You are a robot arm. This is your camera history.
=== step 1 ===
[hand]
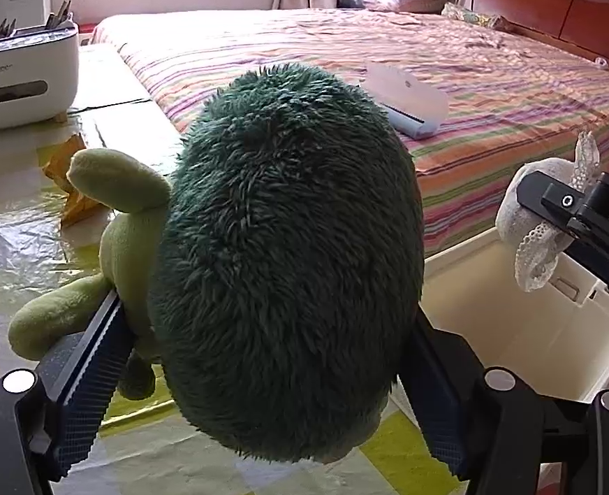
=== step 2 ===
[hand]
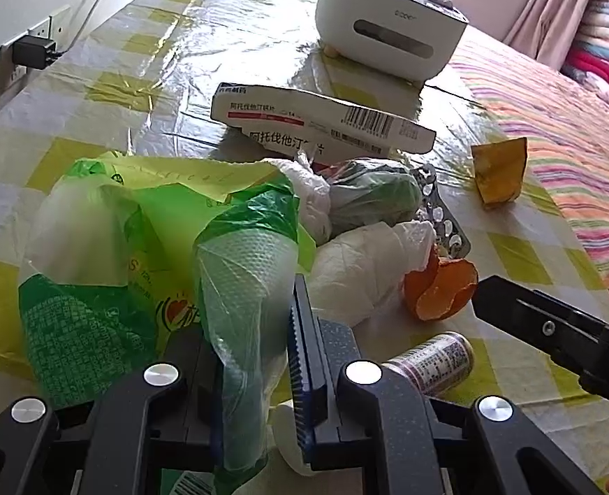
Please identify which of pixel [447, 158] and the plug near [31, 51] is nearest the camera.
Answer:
pixel [447, 158]
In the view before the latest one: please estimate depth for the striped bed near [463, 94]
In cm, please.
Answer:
72.8
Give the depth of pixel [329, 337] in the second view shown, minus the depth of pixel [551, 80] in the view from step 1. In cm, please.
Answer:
-92.3
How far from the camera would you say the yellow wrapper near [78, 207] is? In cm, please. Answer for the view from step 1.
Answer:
32.7
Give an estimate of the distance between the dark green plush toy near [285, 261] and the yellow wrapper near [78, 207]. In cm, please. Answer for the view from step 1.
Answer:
31.1
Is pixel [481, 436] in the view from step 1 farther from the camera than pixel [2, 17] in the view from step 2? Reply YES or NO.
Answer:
NO
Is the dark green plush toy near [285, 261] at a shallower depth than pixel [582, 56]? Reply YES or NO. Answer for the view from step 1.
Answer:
YES
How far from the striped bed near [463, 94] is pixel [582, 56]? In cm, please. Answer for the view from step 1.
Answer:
154.1
